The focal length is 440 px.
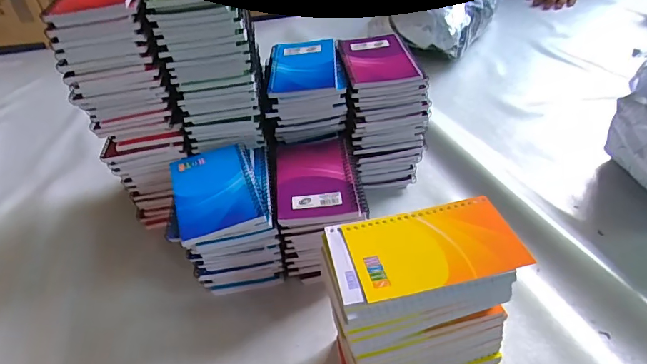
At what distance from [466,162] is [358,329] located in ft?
1.315

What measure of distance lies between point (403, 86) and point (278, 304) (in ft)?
0.946

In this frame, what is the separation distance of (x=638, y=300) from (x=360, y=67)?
1.299 ft

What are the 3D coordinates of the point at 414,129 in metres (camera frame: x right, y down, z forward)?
(0.116, -0.067, 0.562)

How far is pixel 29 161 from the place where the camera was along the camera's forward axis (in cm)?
75.0

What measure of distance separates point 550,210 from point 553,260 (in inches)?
3.43

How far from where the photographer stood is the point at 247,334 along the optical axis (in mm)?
463

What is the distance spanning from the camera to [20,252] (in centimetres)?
57.7

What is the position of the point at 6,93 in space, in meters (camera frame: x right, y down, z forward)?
(-0.713, -0.200, 0.991)

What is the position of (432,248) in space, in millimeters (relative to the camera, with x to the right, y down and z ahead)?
(85, 52, 346)

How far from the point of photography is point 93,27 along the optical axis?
0.444 m

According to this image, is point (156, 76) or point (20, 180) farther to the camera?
point (20, 180)

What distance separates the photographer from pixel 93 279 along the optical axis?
52.9cm

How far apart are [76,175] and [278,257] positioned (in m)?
0.438

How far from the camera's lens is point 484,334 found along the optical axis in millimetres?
376

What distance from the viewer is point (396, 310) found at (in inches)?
12.45

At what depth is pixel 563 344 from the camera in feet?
1.393

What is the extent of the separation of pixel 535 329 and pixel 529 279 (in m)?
0.056

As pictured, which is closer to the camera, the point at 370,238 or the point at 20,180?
the point at 370,238

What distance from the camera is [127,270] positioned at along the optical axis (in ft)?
1.765

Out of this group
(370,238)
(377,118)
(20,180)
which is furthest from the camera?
(20,180)

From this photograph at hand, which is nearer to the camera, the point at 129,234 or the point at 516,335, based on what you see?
the point at 516,335

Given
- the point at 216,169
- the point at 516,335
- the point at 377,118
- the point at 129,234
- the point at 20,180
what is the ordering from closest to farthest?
the point at 516,335 < the point at 216,169 < the point at 377,118 < the point at 129,234 < the point at 20,180
